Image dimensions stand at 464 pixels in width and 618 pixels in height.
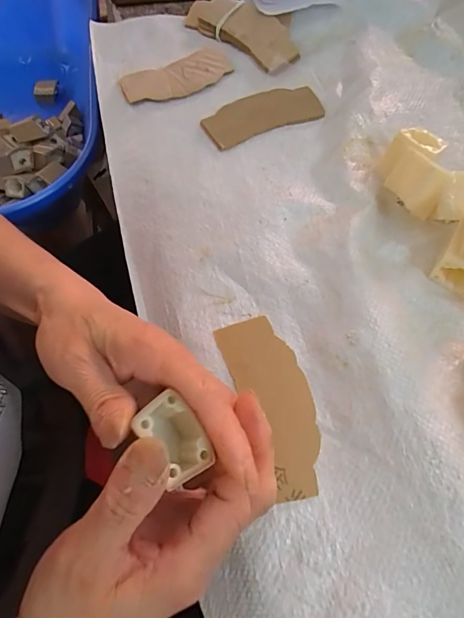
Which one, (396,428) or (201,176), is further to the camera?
(201,176)

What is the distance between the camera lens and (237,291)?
0.936 ft

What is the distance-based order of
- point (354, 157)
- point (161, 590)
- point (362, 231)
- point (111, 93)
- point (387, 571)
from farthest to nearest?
1. point (111, 93)
2. point (354, 157)
3. point (362, 231)
4. point (387, 571)
5. point (161, 590)

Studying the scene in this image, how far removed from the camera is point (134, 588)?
0.523ft

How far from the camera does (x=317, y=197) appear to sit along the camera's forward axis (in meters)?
0.317

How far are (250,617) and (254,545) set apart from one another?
0.112 ft

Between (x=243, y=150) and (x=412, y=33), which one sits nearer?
(x=243, y=150)

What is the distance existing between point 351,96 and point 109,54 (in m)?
0.246

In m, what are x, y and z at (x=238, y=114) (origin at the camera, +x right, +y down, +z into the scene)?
(0.006, -0.184, 0.349)

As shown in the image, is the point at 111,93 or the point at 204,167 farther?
the point at 111,93

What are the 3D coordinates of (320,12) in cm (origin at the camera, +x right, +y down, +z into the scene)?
(9.5, -32.0, 39.1)

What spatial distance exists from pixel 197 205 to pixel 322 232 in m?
0.101

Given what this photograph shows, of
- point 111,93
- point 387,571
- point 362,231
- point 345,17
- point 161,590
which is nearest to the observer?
point 161,590

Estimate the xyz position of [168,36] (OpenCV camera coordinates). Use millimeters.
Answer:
(-67, -289, 382)

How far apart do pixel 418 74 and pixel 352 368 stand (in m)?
0.321

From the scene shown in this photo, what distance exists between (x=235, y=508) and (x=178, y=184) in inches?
9.47

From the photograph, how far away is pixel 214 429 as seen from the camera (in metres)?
0.168

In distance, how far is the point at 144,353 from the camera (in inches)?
7.12

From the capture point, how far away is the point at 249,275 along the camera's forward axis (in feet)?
0.941

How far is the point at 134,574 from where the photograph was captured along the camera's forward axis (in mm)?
161

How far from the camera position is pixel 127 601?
158mm

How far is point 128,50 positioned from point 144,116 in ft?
0.302

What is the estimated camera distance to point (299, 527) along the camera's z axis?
0.774 ft
